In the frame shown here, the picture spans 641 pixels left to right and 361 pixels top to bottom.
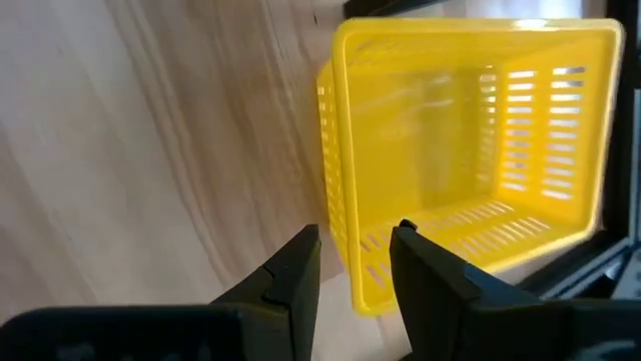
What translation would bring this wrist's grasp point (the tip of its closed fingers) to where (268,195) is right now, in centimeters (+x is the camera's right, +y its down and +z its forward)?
(-4.0, -1.2, 6.0)

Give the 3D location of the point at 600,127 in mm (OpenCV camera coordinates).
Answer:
(145, -28, 171)

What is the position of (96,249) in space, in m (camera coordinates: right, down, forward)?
(-0.102, 0.030, 0.143)

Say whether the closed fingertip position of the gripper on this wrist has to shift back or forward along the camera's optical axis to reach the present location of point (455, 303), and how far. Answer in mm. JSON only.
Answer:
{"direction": "back", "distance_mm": 45}

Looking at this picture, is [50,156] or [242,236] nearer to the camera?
[50,156]

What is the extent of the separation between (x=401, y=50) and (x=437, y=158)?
0.266ft

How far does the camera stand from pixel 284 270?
72 millimetres

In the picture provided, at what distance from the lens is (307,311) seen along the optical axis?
0.08 m

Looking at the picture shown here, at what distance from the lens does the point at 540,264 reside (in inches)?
10.79

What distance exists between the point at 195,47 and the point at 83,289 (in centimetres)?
11.9

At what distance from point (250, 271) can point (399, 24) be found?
137mm

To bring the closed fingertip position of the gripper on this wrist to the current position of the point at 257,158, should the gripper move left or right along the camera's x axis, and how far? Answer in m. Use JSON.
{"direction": "left", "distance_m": 0.045}

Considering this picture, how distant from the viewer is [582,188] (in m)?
0.18

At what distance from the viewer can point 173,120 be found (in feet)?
0.47

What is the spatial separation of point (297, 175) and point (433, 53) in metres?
0.09

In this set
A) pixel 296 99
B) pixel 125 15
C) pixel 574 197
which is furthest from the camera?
pixel 574 197

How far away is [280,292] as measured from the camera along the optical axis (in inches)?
2.45

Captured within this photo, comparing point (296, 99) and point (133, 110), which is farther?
point (296, 99)

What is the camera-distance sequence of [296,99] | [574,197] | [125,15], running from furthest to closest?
[574,197] → [296,99] → [125,15]

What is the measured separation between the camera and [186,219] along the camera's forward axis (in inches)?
6.13

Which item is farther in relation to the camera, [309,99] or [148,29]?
[309,99]

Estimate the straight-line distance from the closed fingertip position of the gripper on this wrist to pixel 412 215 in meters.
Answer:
0.11

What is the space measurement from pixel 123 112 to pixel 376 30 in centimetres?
10.8

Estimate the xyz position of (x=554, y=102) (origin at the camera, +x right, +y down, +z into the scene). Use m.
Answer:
(0.130, -0.045, 0.185)

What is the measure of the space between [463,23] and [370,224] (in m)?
0.12

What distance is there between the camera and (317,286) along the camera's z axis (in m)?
0.09

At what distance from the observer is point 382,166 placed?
18.9cm
